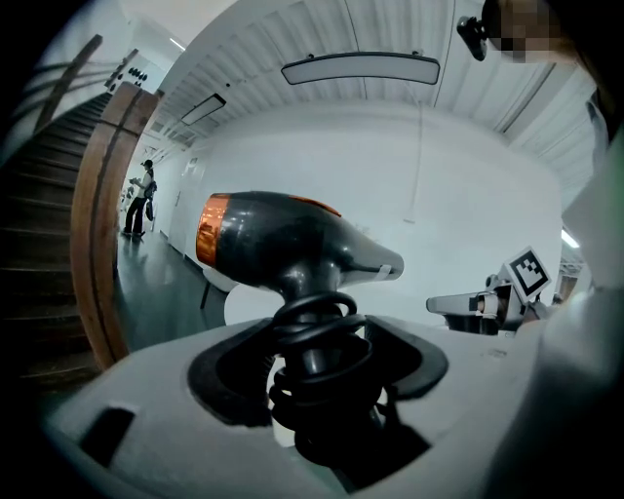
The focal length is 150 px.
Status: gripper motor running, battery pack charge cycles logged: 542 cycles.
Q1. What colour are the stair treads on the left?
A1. The stair treads are dark brown.

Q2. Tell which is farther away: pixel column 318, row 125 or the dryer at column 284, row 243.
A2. Pixel column 318, row 125, by depth.

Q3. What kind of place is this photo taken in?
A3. It is taken indoors, in a bright room with white walls and a staircase at one side.

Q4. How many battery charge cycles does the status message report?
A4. The status message reports 542 cycles.

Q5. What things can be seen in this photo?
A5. There is a hair dryer with a coiled cord, a wooden staircase, a person standing in the background, ceiling lights, and a device with a black and white square marker.

